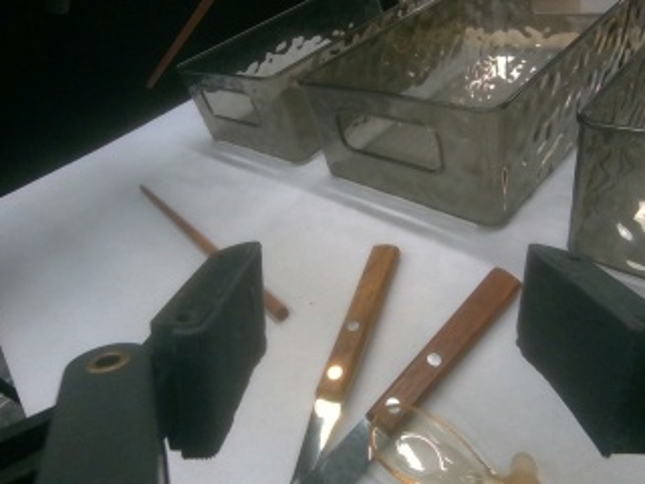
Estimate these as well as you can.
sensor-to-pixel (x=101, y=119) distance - 71.3 cm.
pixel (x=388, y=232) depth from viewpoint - 27.5 cm.
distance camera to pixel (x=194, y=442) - 7.2 cm.
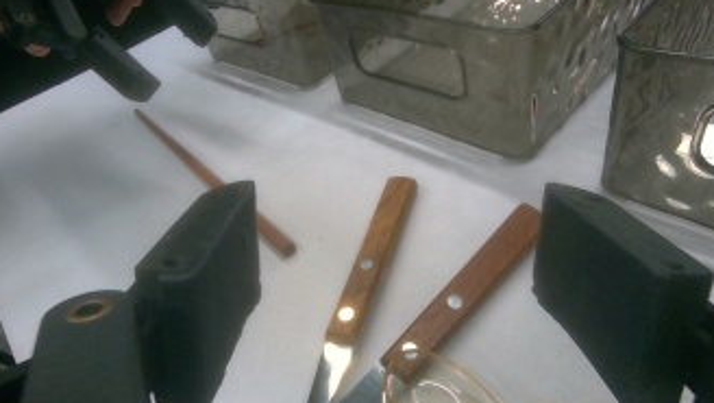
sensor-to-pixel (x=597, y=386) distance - 16.6 cm.
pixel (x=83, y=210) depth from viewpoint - 31.7 cm.
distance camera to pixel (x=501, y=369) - 17.8 cm.
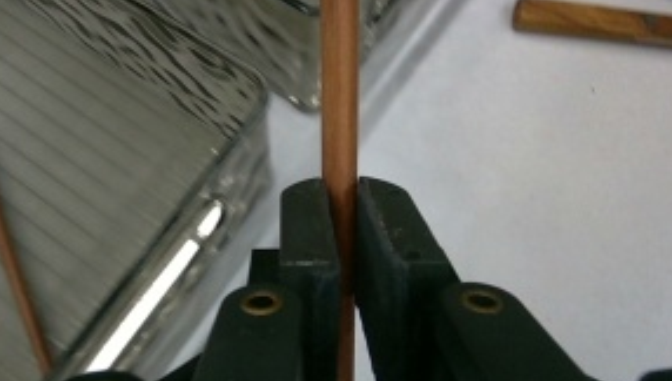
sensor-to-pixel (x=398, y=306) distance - 7.4 cm.
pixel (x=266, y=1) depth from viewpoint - 17.4 cm.
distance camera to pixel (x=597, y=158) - 24.2 cm.
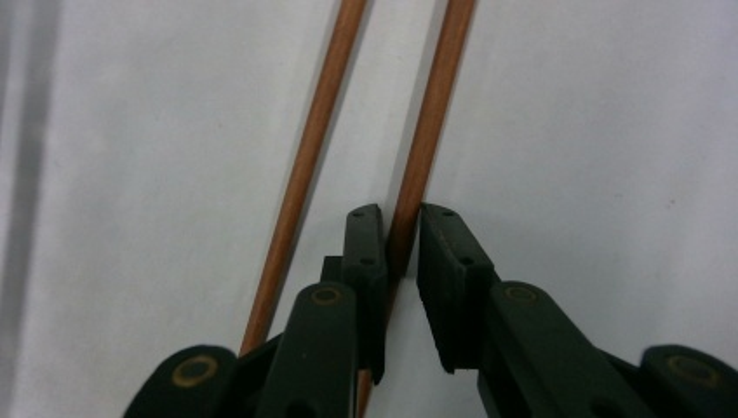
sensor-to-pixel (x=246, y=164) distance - 10.8 cm.
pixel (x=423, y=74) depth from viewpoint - 10.5 cm.
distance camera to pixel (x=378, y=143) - 10.7 cm.
